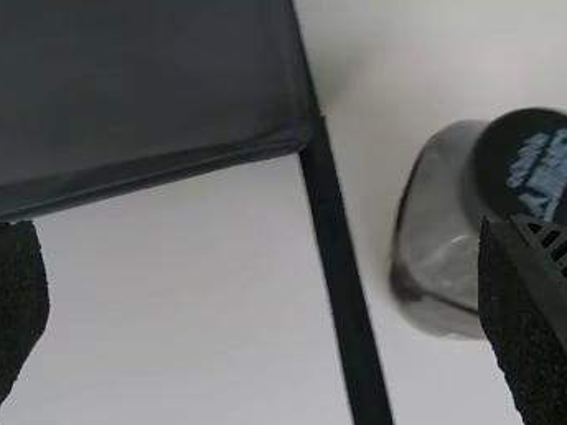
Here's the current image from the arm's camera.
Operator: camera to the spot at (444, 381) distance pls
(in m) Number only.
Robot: 0.317
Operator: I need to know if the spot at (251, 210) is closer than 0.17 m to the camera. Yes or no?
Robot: no
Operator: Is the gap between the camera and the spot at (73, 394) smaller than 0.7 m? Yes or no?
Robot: yes
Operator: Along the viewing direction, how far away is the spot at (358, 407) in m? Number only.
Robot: 0.317
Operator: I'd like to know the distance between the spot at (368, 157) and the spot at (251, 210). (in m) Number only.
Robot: 0.070
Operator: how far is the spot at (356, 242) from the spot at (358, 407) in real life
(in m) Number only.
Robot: 0.083
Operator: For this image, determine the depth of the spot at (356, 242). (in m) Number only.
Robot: 0.340
